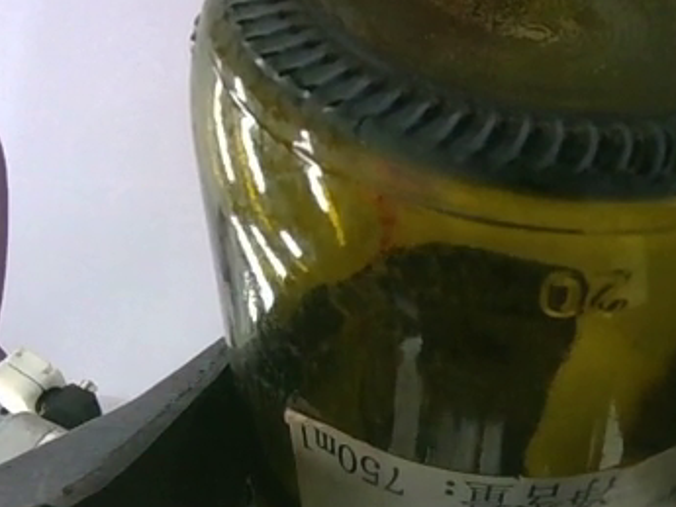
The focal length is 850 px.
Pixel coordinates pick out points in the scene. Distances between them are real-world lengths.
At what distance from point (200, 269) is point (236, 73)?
0.869 meters

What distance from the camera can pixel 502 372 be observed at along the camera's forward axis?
8.0 centimetres

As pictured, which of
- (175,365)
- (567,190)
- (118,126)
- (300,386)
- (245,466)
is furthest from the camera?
(175,365)

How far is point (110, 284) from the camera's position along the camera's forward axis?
933 millimetres

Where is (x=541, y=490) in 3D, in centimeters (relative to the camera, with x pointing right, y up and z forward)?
(2.2, -2.6, 9.1)

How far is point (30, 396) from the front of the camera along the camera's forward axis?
26.3 centimetres

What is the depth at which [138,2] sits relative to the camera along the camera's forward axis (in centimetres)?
86.3

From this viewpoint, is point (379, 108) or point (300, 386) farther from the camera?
point (300, 386)

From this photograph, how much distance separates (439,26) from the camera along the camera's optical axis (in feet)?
0.271

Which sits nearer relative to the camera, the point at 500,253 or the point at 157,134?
the point at 500,253

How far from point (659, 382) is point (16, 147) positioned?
0.882 metres

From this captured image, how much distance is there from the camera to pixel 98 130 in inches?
35.07

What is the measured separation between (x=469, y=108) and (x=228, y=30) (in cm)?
2.5

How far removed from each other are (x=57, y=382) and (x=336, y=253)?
21.0cm

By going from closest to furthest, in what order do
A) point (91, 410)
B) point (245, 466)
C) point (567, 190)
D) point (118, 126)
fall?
point (567, 190) < point (245, 466) < point (91, 410) < point (118, 126)

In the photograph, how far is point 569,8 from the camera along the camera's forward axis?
0.280 feet

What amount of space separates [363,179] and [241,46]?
0.060 feet

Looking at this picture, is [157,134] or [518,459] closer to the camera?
[518,459]

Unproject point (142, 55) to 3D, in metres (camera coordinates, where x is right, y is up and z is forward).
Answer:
(-0.185, 0.194, 0.876)

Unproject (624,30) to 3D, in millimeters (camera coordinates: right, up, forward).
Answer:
(29, 23, 82)

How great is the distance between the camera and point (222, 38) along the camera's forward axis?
0.083 m

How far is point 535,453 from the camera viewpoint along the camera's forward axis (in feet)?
0.285

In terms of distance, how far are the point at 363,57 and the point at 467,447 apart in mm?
41
